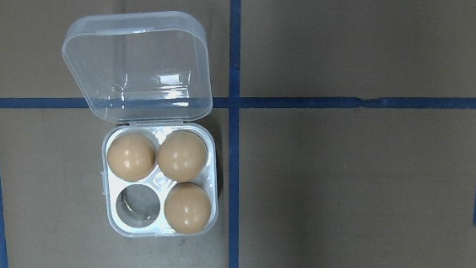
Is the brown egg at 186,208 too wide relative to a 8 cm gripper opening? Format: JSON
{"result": false}
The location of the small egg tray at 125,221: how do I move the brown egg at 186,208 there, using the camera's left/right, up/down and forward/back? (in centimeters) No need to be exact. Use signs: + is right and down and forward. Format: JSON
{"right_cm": -6, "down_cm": 1, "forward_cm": 3}
